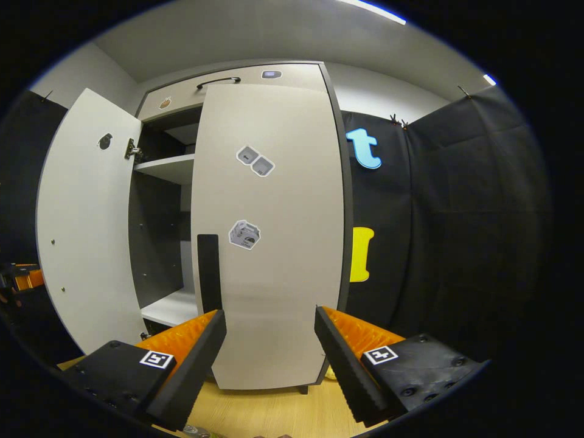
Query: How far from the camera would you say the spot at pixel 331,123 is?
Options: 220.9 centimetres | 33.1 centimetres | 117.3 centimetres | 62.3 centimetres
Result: 33.1 centimetres
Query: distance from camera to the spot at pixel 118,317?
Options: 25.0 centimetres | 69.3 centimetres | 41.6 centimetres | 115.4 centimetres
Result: 25.0 centimetres
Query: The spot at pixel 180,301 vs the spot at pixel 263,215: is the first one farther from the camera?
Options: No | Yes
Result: Yes
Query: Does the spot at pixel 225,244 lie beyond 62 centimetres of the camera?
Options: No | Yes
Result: No
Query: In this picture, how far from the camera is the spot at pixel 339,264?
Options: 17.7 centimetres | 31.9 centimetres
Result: 31.9 centimetres
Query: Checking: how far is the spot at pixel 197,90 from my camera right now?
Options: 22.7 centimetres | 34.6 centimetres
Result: 34.6 centimetres
